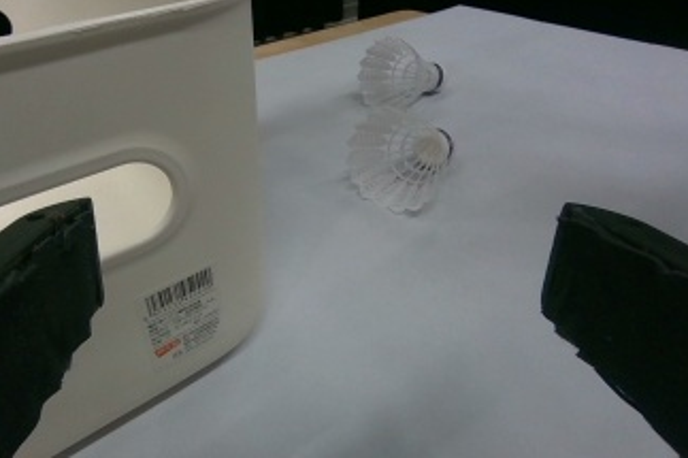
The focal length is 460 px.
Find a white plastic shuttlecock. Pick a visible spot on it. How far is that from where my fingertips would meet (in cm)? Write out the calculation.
Where the fingertips would meet: at (318, 233), depth ≈ 11.4 cm
White plastic shuttlecock: at (399, 77), depth ≈ 40.2 cm
Forward = object depth − fingertip depth = 40.2 − 11.4 = 28.8 cm
Right of the fingertips ≈ 9.5 cm
Down from the fingertips ≈ -11.7 cm
Distance = √(forward² + right² + down²) = √(28.8² + 9.5² + (-11.7)²) = 32.5 cm
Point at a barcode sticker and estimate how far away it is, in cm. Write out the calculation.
Location: (179, 307)
Opposite edges: (150, 332), (215, 301)
Span in the image = √((215 − 150)² + (332 − 301)²) = 72 px
Real span ≈ 2.5 cm
Distance from the camera = focal length × real span ÷ span in the image = 460 × 2.5 ÷ 72 = 16.0 cm
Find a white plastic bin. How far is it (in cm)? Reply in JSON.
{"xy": [92, 105], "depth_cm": 11.0}
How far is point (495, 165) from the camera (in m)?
0.324
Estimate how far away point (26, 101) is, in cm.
10.2
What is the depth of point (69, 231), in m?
0.073
